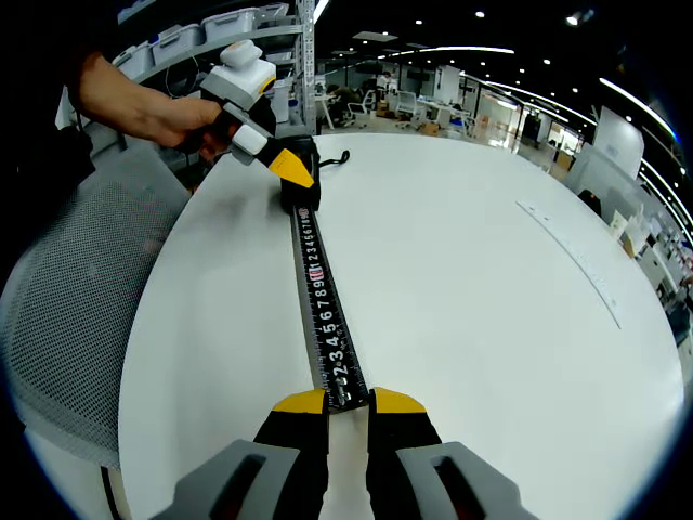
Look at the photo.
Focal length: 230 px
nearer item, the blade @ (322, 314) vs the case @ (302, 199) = blade
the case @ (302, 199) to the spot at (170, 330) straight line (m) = 0.195
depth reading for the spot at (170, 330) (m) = 0.145
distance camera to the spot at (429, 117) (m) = 3.248
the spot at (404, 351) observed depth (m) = 0.148
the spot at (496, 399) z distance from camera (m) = 0.120
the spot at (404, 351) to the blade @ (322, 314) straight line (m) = 0.061
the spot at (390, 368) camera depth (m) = 0.139
